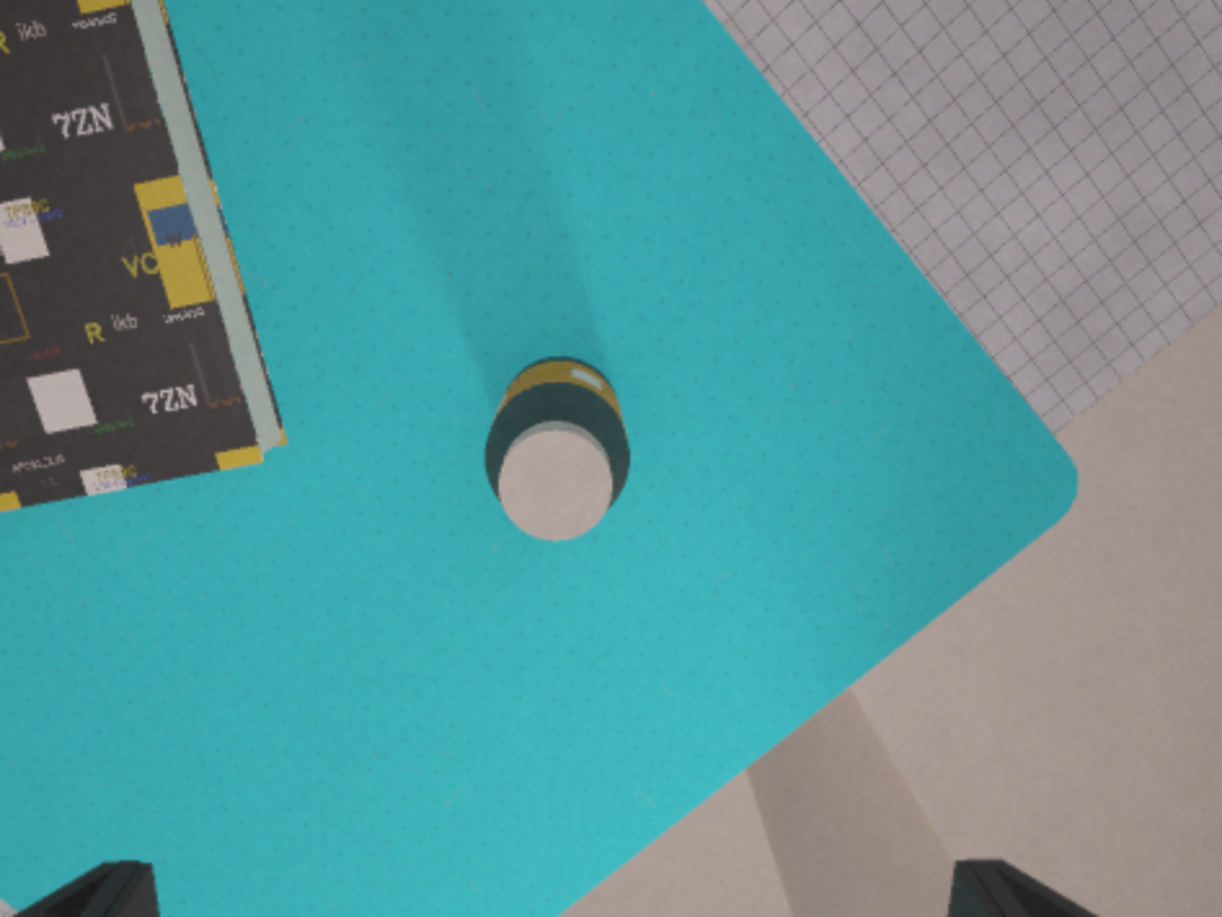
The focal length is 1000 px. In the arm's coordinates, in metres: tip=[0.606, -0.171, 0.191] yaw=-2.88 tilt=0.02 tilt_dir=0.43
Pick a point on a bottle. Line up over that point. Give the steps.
Bottle: at (556, 448)
Spot straight below the gripper: (566, 503)
Offset right in the picture ≈ -0.002 m
Offset up in the picture ≈ 0.014 m
Picture right, in the arm's axes = (cos(yaw), sin(yaw)) = (cos(-2.88), sin(-2.88)) = (-0.966, -0.259)
Picture up, in the arm's axes = (-sin(yaw), cos(yaw)) = (0.259, -0.966)
Move = offset right × picture right + offset up × picture up = -0.002 × (-0.966, -0.259) + 0.014 × (0.259, -0.966) = (0.006, -0.013) m
Goal = tip + move = (0.606, -0.171) + (0.006, -0.013) = (0.612, -0.184) m
Distance to move = √(0.006² + (-0.013)²) = 0.014 m
Lined up to begin with (within 0.02 m)? 0.014 < 0.02, so yes
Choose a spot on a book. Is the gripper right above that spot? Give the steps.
Book: at (16, 176)
Spot straight below the gripper: (566, 503)
Offset right in the picture ≈ -0.170 m
Offset up in the picture ≈ 0.083 m
Picture right, in the arm's axes = (cos(yaw), sin(yaw)) = (cos(-2.88), sin(-2.88)) = (-0.966, -0.259)
Picture up, in the arm's axes = (-sin(yaw), cos(yaw)) = (0.259, -0.966)
Move = offset right × picture right + offset up × picture up = -0.170 × (-0.966, -0.259) + 0.083 × (0.259, -0.966) = (0.186, -0.036) m
Goal = tip + move = (0.606, -0.171) + (0.186, -0.036) = (0.792, -0.207) m
Distance to move = √(0.186² + (-0.036)²) = 0.189 m
Lined up (within 0.02 m)? 0.189 ≥ 0.02, so no
